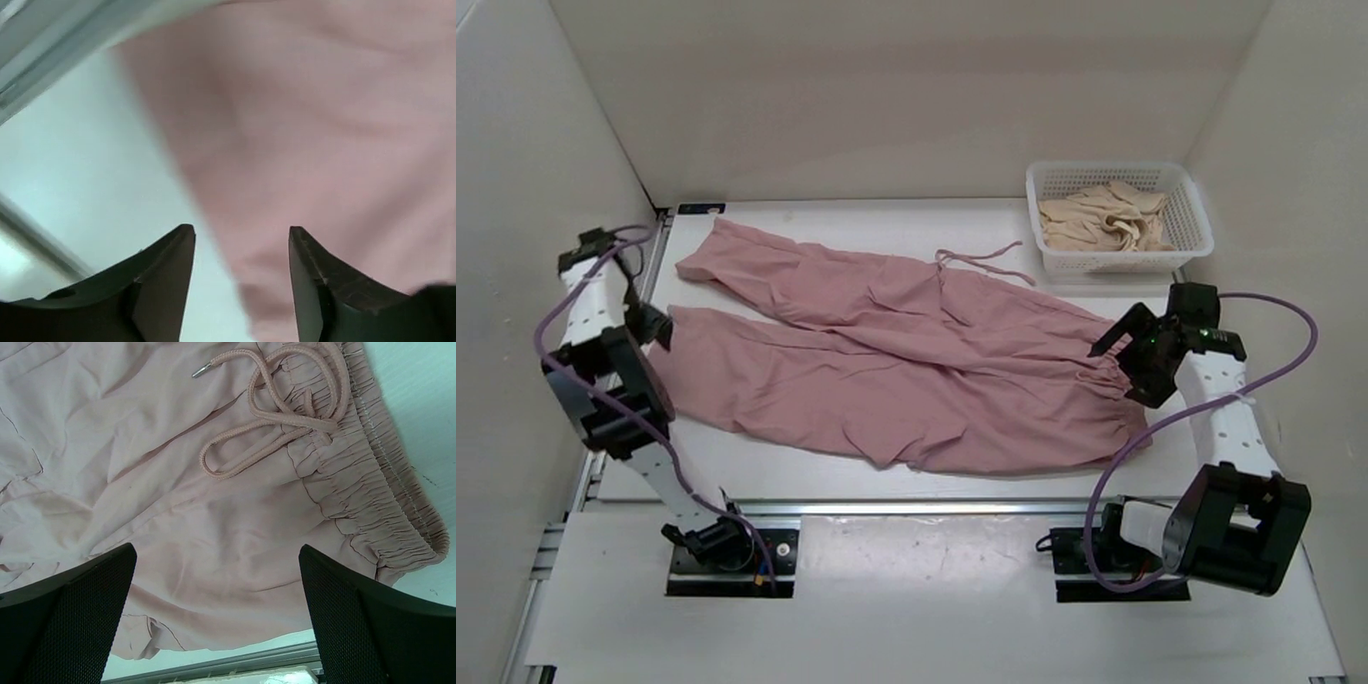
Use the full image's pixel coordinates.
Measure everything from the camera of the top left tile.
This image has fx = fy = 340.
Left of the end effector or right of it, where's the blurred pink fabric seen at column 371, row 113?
Right.
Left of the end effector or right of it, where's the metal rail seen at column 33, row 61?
Left.
